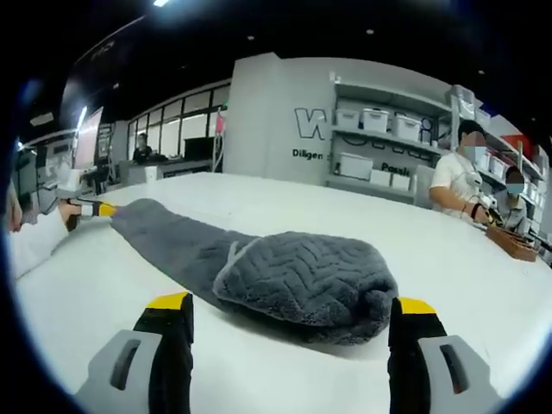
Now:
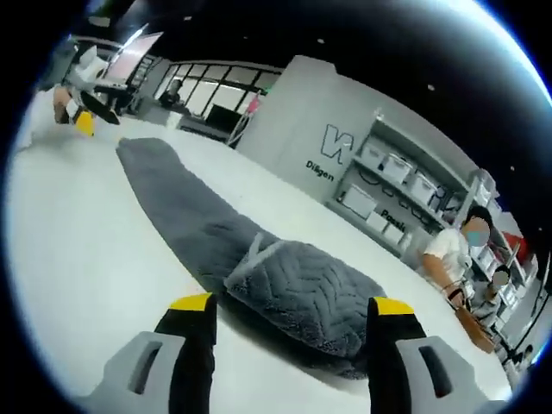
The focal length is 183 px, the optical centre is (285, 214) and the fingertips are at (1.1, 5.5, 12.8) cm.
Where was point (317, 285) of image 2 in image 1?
[289, 267]
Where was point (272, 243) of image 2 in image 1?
[245, 245]
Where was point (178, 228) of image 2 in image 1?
[176, 263]
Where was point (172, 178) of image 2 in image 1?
[161, 227]
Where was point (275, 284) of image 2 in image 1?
[247, 278]
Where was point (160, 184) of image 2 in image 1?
[153, 235]
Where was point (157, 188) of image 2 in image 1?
[152, 239]
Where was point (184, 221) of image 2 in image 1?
[179, 256]
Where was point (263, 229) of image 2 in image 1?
[248, 236]
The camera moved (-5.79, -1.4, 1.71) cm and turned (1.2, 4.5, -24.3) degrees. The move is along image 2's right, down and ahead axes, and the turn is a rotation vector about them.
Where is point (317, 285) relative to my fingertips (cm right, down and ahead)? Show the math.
Same point in image 1: (289, 267)
Lens distortion: small
Without the rotation = (289, 267) rotated by (-1.2, -4.5, 24.3) degrees = (252, 265)
Disparity in x = 252 - 317 = -65 px
Pixels from centre = 252 - 285 = -33 px
Depth = (focal length · move right - pixels from centre · move ahead) / disparity = (183 · (-5.79) - (-33) · 1.71) / (-65) = (-1059.57 - (-56.43)) / (-65) = -1003.14 / (-65) = 15.4 cm
Right of the camera ≈ 2.9 cm
Down from the camera ≈ 6.4 cm
From the fingertips = (right, down, depth) - fingertips = (2.9, 6.4, 15.4) - (1.1, 5.5, 12.8) = (1.8, 0.9, 2.6) cm
Between the fingers? no
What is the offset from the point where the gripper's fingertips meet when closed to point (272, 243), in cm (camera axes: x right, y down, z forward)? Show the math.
Same point in image 1: (245, 245)
Lens distortion: small
Without the rotation = (245, 245) rotated by (-1.2, -4.5, 24.3) degrees = (220, 227)
Disparity in x = 220 - 272 = -52 px
Pixels from centre = 220 - 285 = -65 px
Depth = (focal length · move right - pixels from centre · move ahead) / disparity = (183 · (-5.79) - (-65) · 1.71) / (-52) = (-1059.57 - (-111.15)) / (-52) = -948.42 / (-52) = 18.2 cm
Right of the camera = (x - centre x) · depth / focal length = (272 - 285) · 18.2 / 183 = -1.3 cm
Down from the camera = (y - centre y) · depth / focal length = (243 - 214) · 18.2 / 183 = 2.9 cm
From the fingertips = (right, down, depth) - fingertips = (-1.3, 2.9, 18.2) - (1.1, 5.5, 12.8) = (-2.4, -2.6, 5.4) cm
Between the fingers? no
